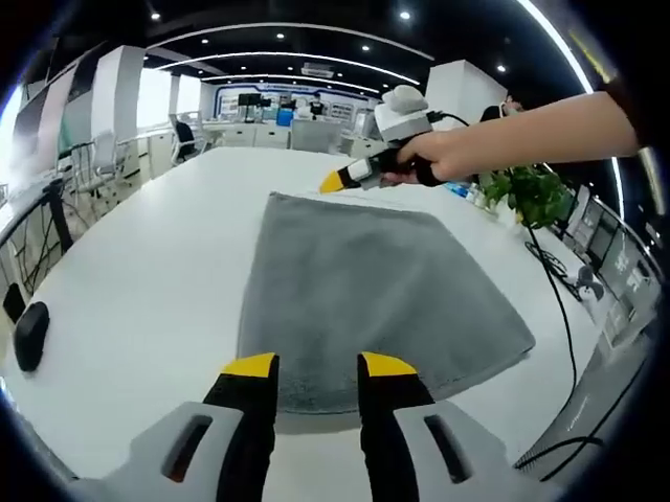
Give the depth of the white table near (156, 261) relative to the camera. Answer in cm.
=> 21.6 cm.
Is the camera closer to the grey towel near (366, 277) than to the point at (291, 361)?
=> No.
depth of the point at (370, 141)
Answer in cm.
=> 249.2 cm.
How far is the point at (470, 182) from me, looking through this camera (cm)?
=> 80.3 cm.
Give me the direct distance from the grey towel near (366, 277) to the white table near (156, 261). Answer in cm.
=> 26.3 cm.
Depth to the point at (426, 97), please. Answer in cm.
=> 297.6 cm.
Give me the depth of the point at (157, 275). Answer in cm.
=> 19.9 cm.
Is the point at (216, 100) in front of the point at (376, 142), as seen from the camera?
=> No.
